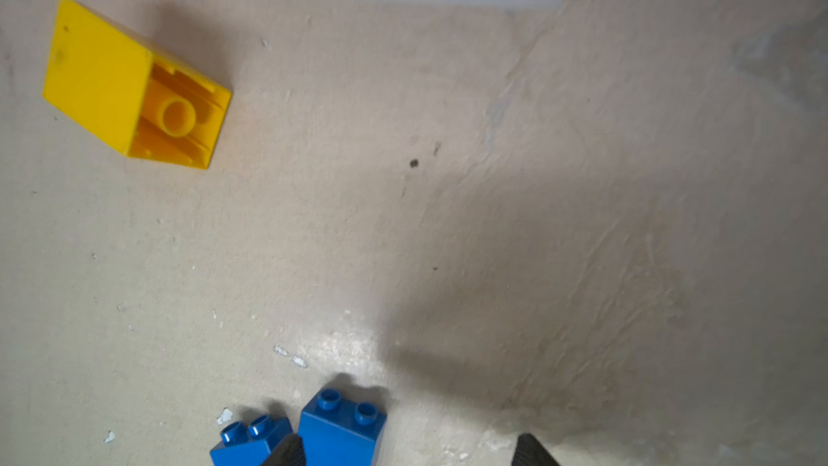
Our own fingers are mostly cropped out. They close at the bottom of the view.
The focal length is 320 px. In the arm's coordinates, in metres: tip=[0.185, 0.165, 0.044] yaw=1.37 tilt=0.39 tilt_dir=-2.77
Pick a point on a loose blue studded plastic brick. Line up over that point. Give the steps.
Loose blue studded plastic brick: pixel (343, 457)
Where the gripper would land: (430, 399)
Error right in the image ≈ -0.032 m
Error up in the image ≈ -0.019 m
Image right, in the arm's axes = (cos(yaw), sin(yaw)) = (cos(1.37), sin(1.37)) = (0.199, 0.980)
Image up, in the arm's axes = (-sin(yaw), cos(yaw)) = (-0.980, 0.199)
Move = error right · image right + error up · image up = -0.032 · (0.199, 0.980) + (-0.019) · (-0.980, 0.199) = (0.012, -0.035) m
Target = tip + move = (0.185, 0.165) + (0.012, -0.035) = (0.197, 0.130) m
Distance to move = √(0.012² + (-0.035)²) = 0.037 m
Already lined up (within 0.02 m)? 0.037 ≥ 0.02, so no
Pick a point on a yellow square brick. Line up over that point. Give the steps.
Yellow square brick: pixel (111, 83)
Where the gripper would land: (430, 399)
Error right in the image ≈ -0.098 m
Error up in the image ≈ 0.107 m
Image right, in the arm's axes = (cos(yaw), sin(yaw)) = (cos(1.37), sin(1.37)) = (0.199, 0.980)
Image up, in the arm's axes = (-sin(yaw), cos(yaw)) = (-0.980, 0.199)
Move = error right · image right + error up · image up = -0.098 · (0.199, 0.980) + 0.107 · (-0.980, 0.199) = (-0.124, -0.075) m
Target = tip + move = (0.185, 0.165) + (-0.124, -0.075) = (0.061, 0.090) m
Distance to move = √((-0.124)² + (-0.075)²) = 0.145 m
Already lined up (within 0.02 m)? 0.145 ≥ 0.02, so no
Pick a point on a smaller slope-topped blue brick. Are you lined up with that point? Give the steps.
Smaller slope-topped blue brick: pixel (240, 457)
Where the gripper would land: (430, 399)
Error right in the image ≈ -0.080 m
Error up in the image ≈ -0.027 m
Image right, in the arm's axes = (cos(yaw), sin(yaw)) = (cos(1.37), sin(1.37)) = (0.199, 0.980)
Image up, in the arm's axes = (-sin(yaw), cos(yaw)) = (-0.980, 0.199)
Move = error right · image right + error up · image up = -0.080 · (0.199, 0.980) + (-0.027) · (-0.980, 0.199) = (0.011, -0.084) m
Target = tip + move = (0.185, 0.165) + (0.011, -0.084) = (0.196, 0.081) m
Distance to move = √(0.011² + (-0.084)²) = 0.085 m
Lined up (within 0.02 m)? 0.085 ≥ 0.02, so no
